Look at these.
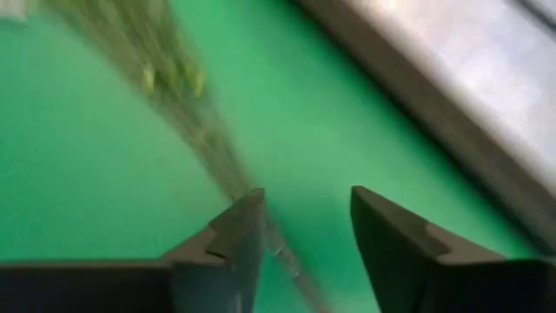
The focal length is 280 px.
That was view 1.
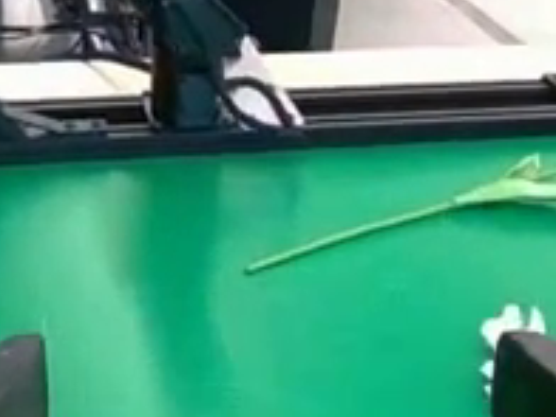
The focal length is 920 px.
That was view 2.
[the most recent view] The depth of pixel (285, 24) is 106.7 inches.
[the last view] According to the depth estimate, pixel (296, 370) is 19.8 inches from the camera.
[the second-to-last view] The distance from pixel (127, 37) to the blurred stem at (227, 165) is 3.3 inches.
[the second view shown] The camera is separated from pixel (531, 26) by 132.3 inches.
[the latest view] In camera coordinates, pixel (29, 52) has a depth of 102.2 inches.
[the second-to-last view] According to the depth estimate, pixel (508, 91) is 5.3 inches from the camera.
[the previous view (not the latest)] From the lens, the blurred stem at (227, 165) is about 5.1 inches away.
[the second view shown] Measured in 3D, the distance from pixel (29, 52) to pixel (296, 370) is 89.7 inches.
